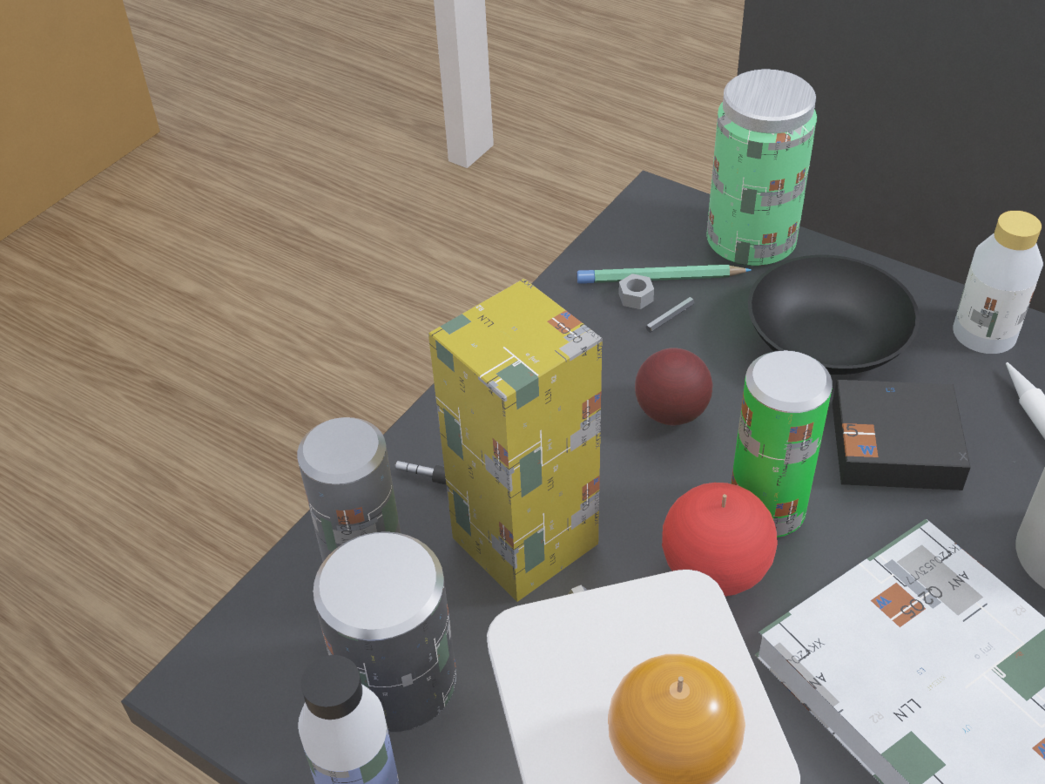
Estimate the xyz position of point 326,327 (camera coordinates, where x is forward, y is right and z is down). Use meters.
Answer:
(2.207, -0.346, -0.113)

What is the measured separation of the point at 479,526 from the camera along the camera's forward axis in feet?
2.655

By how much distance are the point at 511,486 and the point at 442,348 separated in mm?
93

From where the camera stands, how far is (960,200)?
1230 mm

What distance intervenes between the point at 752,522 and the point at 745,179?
12.64 inches

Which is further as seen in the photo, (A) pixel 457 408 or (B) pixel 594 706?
(A) pixel 457 408

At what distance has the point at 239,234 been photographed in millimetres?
2398

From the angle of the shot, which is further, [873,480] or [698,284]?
[698,284]

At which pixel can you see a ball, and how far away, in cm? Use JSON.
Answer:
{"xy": [673, 386], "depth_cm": 88.7}

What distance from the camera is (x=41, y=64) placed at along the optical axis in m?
2.326

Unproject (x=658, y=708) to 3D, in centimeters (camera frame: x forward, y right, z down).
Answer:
(58.6, 6.4, 14.8)

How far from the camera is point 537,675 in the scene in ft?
2.192

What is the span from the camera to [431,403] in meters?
0.951

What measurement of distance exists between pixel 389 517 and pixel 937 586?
348 mm

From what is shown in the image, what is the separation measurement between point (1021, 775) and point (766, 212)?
476mm

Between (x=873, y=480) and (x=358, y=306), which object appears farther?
(x=358, y=306)

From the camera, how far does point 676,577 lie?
71.0cm

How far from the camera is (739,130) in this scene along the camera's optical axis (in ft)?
3.154
